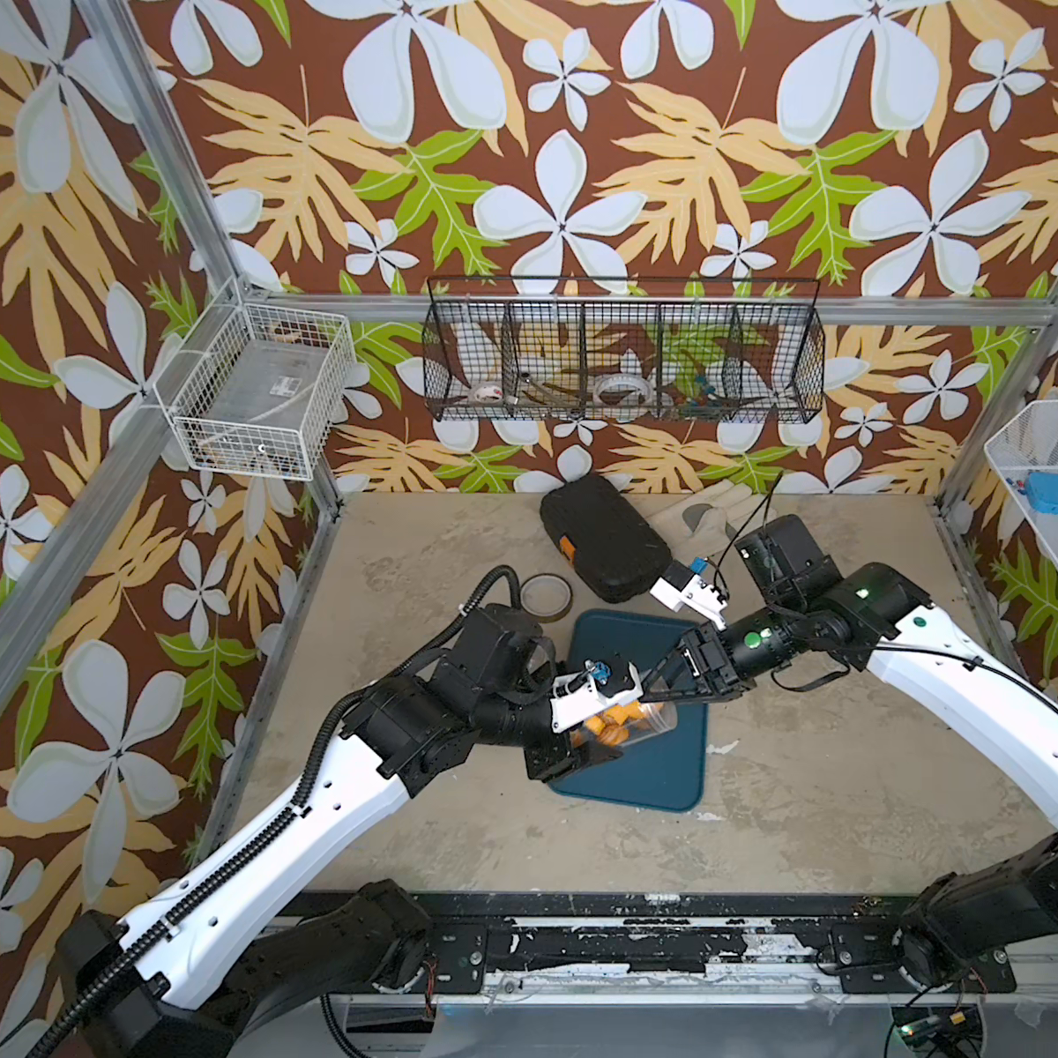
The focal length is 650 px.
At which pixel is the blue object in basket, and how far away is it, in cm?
(1046, 492), 87.7 cm
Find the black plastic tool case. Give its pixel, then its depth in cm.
(597, 529), 110.3 cm
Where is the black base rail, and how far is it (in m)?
(461, 943), 0.765 m
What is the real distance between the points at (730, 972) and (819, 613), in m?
0.480
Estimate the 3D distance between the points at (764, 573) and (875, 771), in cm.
47.3
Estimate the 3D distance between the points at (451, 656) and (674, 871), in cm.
47.1
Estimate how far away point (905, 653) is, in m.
0.502
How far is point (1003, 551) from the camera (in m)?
1.113
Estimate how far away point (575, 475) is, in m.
1.211
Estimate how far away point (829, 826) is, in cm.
85.8
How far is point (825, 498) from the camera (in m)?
1.249
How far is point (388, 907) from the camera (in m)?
0.661
